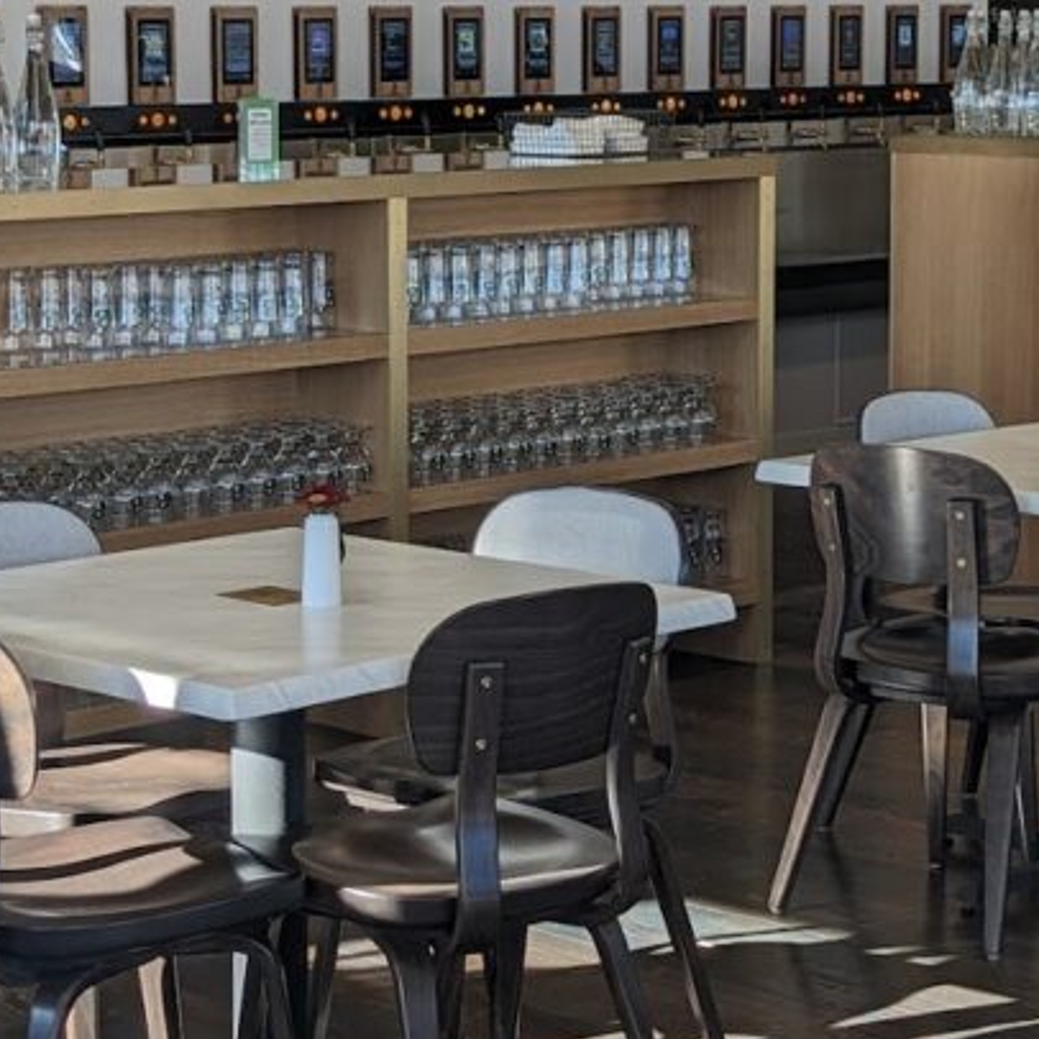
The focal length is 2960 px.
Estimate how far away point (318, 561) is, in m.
4.281
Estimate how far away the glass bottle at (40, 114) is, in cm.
621.9
